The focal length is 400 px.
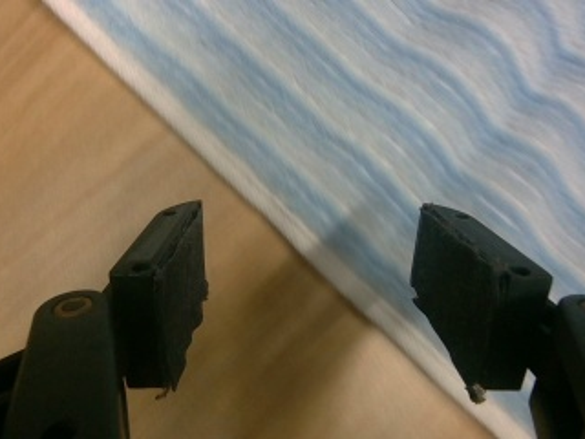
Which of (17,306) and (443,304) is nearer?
(443,304)

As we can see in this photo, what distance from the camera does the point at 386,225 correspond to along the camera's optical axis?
133 millimetres

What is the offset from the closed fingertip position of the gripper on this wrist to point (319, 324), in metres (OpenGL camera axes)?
(0.004, -0.027, -0.017)

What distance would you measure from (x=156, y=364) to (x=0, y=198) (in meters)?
0.100

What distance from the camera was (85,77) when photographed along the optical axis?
0.440 feet

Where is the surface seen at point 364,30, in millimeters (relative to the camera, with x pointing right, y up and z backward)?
(25, 66, -139)

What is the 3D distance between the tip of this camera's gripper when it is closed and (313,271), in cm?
2.1

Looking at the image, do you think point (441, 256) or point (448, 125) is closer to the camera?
point (441, 256)

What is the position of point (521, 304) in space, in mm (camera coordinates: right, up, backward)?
(41, -15, -73)

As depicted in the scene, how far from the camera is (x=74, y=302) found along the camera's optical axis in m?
0.068

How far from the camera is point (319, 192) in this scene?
13.4cm

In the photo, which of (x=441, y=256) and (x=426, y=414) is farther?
(x=426, y=414)

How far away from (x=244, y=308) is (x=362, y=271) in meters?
0.041

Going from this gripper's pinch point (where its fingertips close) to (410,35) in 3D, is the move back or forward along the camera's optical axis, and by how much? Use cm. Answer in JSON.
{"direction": "forward", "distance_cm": 2.6}

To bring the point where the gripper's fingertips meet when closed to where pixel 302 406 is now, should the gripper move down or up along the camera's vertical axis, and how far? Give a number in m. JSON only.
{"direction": "down", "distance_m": 0.053}

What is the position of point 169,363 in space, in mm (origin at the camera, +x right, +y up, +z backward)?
(-23, -27, -74)

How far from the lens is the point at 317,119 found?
5.34 inches

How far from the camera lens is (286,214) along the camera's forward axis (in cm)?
13.3

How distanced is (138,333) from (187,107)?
0.088 m

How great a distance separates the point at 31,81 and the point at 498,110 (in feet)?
0.528

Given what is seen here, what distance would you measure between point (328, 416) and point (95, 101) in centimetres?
13.1

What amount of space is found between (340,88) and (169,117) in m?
0.060

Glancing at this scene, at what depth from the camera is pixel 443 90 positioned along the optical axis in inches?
5.42

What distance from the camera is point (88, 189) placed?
131 millimetres

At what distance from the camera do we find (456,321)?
86 mm
